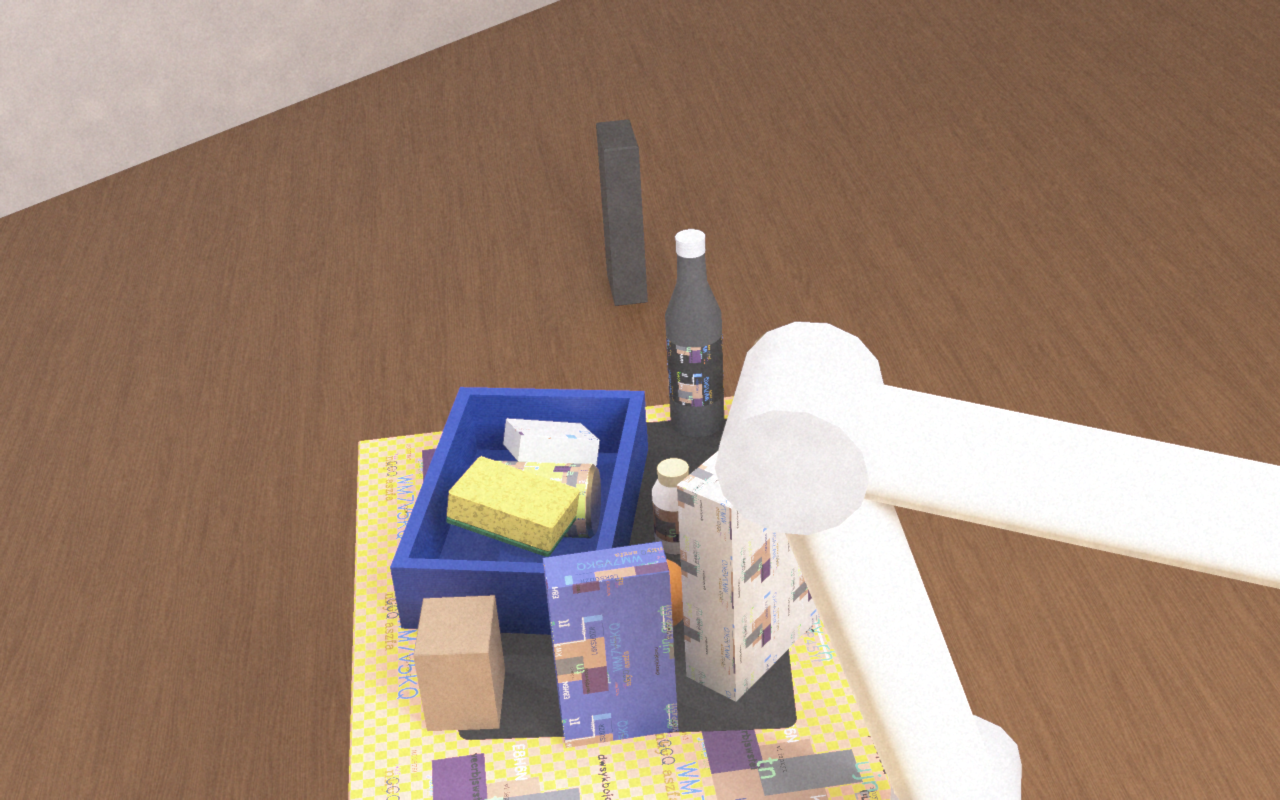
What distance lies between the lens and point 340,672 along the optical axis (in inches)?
107.16

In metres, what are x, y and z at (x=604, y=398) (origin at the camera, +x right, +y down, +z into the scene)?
(-0.037, -0.002, 1.627)

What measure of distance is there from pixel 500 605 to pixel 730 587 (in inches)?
9.88

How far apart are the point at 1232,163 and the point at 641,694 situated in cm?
344.5

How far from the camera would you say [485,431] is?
1670 mm

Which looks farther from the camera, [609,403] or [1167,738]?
[1167,738]

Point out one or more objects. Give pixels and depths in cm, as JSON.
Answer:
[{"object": "sponge", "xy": [513, 506], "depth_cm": 143.4}]

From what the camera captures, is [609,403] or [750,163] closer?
[609,403]

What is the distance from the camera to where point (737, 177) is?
4.295 meters

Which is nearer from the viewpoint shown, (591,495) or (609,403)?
(591,495)

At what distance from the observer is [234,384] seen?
3535 millimetres

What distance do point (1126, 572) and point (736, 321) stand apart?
3.829ft

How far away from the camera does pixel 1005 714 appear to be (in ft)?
8.377

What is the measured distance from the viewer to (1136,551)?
0.896 m

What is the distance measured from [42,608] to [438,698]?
186.3 cm

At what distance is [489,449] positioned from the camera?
5.522 ft

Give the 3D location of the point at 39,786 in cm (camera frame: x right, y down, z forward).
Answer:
(-98.7, 63.5, 253.5)

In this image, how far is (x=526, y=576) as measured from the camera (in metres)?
1.398
